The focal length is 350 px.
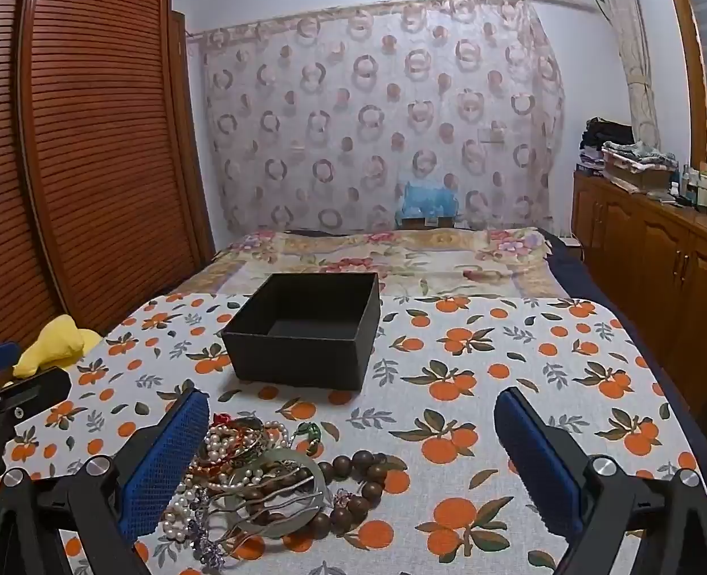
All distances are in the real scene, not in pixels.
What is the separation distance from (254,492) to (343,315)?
0.772 feet

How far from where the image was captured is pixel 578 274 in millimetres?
1062

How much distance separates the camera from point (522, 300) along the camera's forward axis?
1.324ft

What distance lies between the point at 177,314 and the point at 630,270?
5.879 ft

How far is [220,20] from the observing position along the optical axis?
5.826 ft

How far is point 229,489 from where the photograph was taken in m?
0.203

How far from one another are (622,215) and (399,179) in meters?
1.341

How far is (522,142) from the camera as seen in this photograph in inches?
71.79

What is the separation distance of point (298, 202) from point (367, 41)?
1151mm

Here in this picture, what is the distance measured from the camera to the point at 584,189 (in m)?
1.754

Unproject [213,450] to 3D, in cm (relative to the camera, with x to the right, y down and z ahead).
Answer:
(-10.5, 12.2, 22.8)

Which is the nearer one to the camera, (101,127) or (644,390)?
(644,390)

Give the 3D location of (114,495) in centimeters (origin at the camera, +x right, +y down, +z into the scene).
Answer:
(-5.4, 4.7, 5.5)

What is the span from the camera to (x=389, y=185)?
213.7cm

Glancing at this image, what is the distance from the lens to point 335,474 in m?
0.225

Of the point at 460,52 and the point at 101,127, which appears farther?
the point at 460,52

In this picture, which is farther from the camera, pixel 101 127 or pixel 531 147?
pixel 531 147
